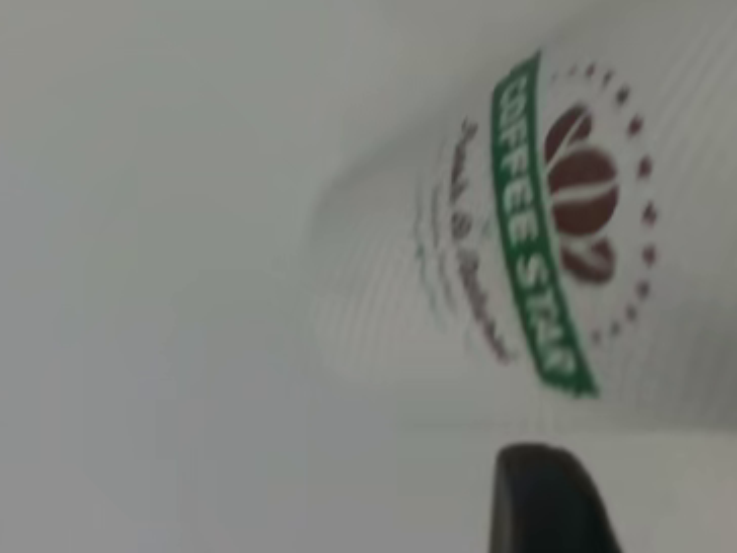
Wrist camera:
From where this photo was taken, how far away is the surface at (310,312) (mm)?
approx. 329 millimetres
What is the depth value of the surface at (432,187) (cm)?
approx. 29.5 centimetres
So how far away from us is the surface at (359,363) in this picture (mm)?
approx. 323 millimetres
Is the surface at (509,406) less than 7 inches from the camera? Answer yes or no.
no
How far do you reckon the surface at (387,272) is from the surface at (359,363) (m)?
approx. 0.027 metres
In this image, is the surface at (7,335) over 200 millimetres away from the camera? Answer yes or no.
yes
